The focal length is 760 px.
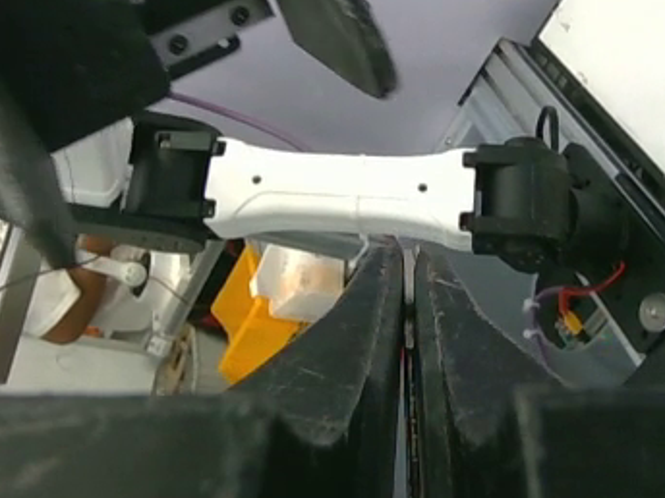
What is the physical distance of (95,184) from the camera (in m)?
0.527

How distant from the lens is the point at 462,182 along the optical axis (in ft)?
1.739

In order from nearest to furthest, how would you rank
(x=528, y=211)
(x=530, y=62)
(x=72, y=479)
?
(x=72, y=479) → (x=528, y=211) → (x=530, y=62)

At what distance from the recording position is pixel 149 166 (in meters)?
0.565

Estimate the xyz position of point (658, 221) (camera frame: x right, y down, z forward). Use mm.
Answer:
(249, -21, 560)

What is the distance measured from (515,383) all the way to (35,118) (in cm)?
17.1

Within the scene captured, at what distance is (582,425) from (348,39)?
0.432 feet

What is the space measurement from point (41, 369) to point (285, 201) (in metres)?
2.390

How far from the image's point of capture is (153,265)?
1514 mm

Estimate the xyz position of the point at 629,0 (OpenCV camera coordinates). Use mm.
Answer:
(264, -221, 635)

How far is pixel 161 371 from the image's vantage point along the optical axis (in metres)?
2.882

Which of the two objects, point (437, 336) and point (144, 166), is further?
point (144, 166)

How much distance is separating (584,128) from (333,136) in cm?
29.4

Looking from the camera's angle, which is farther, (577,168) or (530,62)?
(530,62)

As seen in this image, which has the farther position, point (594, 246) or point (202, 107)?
point (202, 107)

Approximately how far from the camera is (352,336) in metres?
0.098

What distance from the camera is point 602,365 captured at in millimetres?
591

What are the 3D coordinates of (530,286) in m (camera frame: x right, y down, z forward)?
(0.180, 0.034, 0.681)

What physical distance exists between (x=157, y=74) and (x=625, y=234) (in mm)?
453

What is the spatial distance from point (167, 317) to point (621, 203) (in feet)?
3.663

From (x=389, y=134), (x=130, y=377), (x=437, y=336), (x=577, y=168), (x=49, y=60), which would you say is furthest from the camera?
(x=130, y=377)

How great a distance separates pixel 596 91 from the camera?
65.3 cm

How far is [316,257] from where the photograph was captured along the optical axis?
96.5cm
